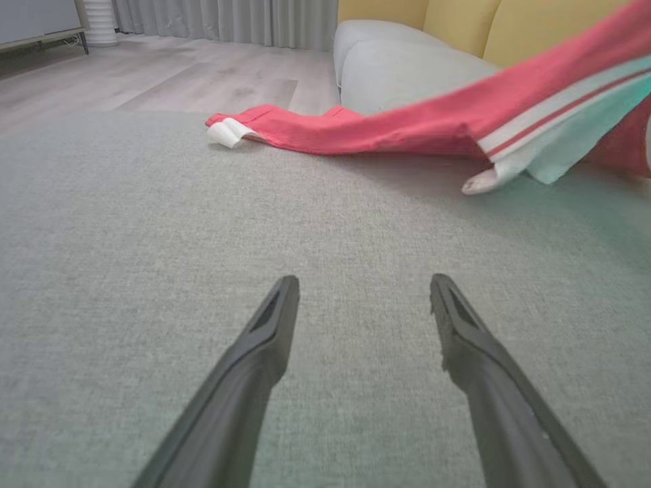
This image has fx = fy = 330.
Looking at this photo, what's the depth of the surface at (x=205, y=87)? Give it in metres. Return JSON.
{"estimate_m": 1.883}

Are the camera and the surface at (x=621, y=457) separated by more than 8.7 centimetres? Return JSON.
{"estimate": true}

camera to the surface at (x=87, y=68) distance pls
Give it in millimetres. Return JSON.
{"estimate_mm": 2061}

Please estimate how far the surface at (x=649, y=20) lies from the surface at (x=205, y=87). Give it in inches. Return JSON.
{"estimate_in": 80.0}

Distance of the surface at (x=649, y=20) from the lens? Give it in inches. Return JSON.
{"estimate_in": 6.8}

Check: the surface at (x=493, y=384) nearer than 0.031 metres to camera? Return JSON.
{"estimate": false}

